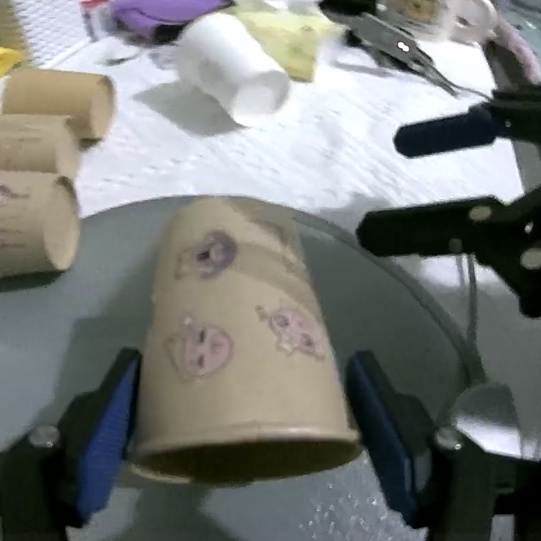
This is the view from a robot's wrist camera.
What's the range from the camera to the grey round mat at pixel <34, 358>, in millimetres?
roughly 187 mm
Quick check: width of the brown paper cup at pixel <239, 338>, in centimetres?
roughly 5.1 cm
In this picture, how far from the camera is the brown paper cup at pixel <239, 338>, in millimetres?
roughly 94 mm
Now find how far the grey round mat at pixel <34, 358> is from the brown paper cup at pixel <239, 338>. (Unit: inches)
roughly 5.8 in
